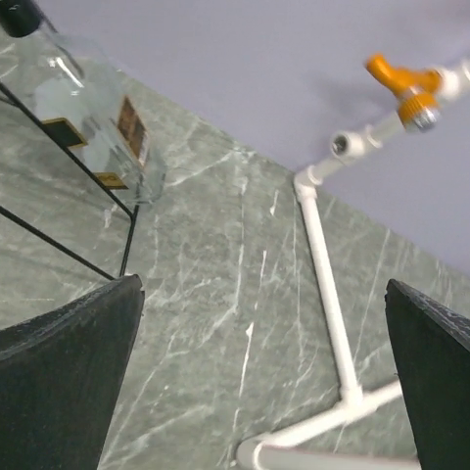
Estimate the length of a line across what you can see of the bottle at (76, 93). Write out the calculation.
Actual size ~ 8.4 cm
Opposite edges: (43, 124), (110, 62)
Size in pixels = sqrt((110 - 43)**2 + (124 - 62)**2) = 91 px
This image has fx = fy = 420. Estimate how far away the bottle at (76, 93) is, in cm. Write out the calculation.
Depth = focal length * actual size / size in pixels = 420 * 8.4 / 91 = 38.8 cm
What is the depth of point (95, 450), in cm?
11.6
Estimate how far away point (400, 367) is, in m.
0.132
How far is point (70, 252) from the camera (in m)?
0.466
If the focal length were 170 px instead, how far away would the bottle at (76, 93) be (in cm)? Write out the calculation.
Depth = focal length * actual size / size in pixels = 170 * 8.4 / 91 = 15.7 cm
